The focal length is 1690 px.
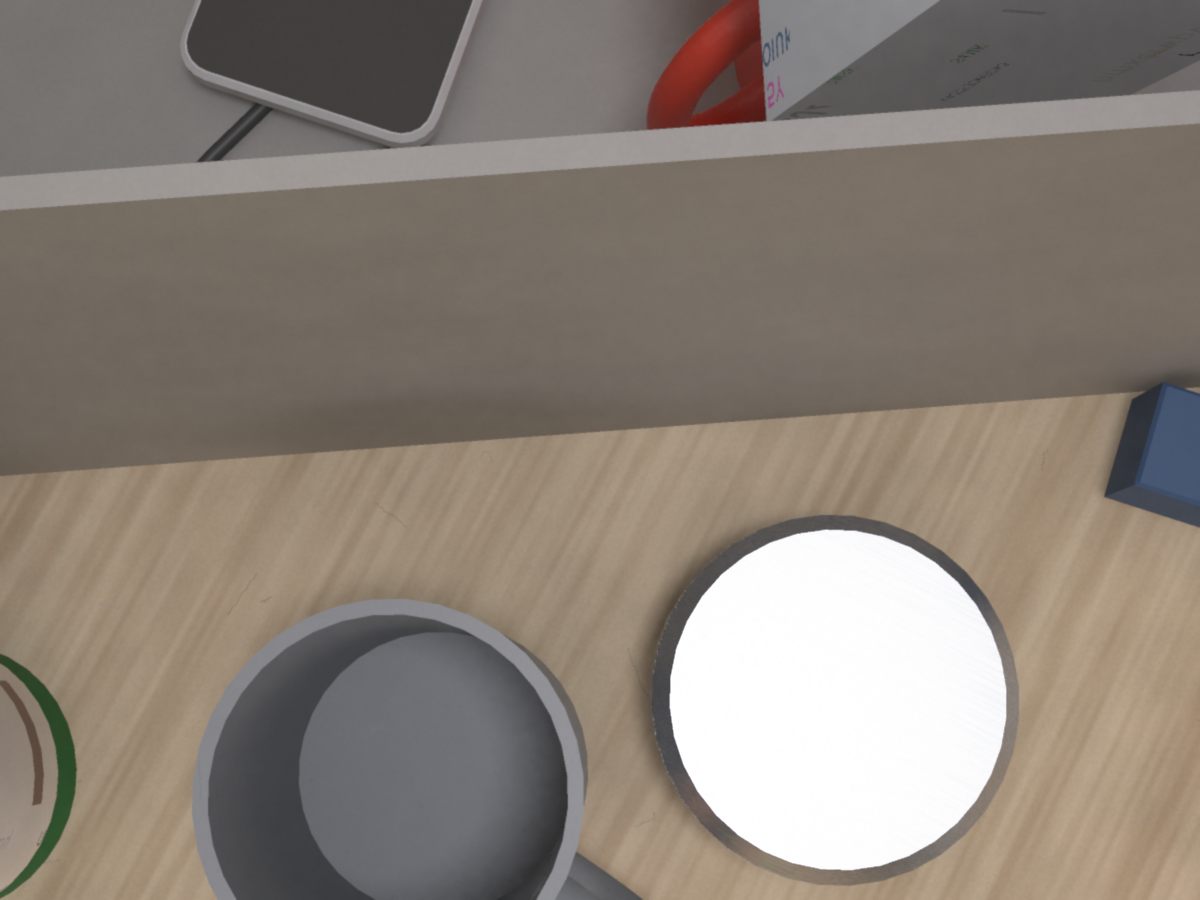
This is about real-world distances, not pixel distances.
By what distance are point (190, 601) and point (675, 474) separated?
12.6cm

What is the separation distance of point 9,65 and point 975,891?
324 mm

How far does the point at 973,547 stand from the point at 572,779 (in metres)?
0.151

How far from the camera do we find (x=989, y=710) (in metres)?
0.387

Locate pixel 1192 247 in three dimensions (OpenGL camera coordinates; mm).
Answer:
(98, 34, -281)

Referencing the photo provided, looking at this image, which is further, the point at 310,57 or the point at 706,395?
the point at 310,57

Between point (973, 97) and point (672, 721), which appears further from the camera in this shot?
point (672, 721)

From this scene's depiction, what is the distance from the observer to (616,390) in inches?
14.73

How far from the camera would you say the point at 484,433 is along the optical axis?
420 mm

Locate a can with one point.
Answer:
(834,700)

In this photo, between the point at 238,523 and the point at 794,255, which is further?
the point at 238,523

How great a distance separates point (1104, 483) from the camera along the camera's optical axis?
0.430 m

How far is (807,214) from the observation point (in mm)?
243

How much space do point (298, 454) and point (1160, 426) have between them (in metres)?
0.213

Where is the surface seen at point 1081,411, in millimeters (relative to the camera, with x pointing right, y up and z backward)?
(123, 10, -432)

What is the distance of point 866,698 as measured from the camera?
0.388m

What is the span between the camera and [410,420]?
393 millimetres

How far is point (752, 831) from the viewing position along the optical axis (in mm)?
383
